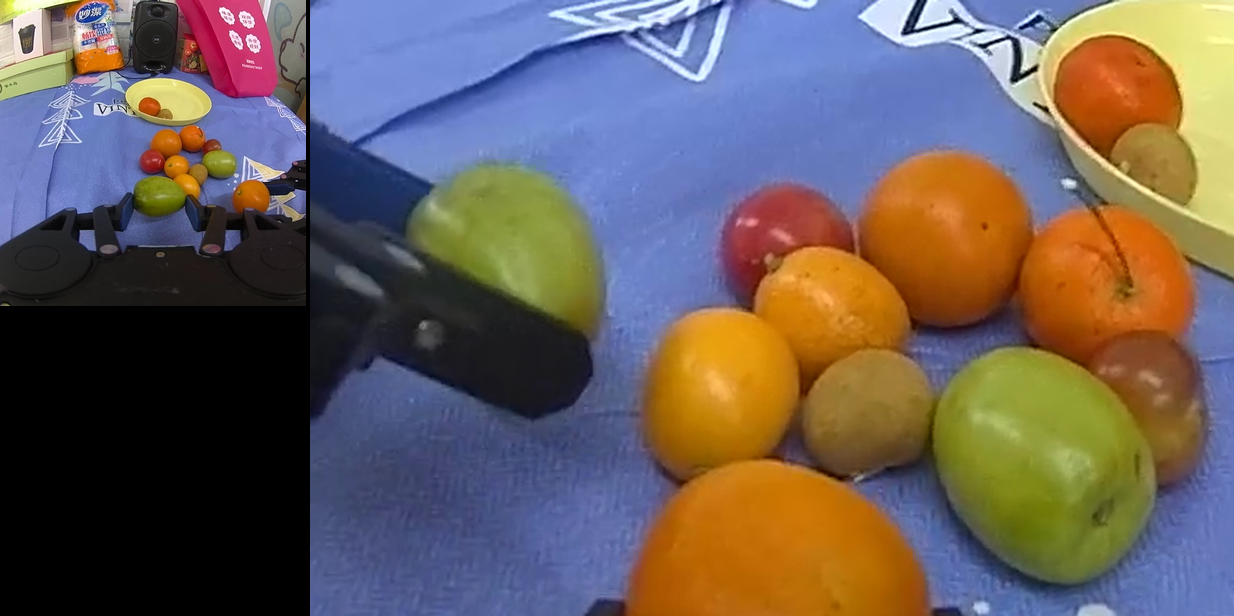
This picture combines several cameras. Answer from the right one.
* **depth of the green fruit near (1042, 460):** 183 mm
* **gripper opening for the brown kiwi near (868, 413):** 27 mm
* **distance between the green fruit near (1042, 460) and the brown kiwi near (868, 413):** 40 mm
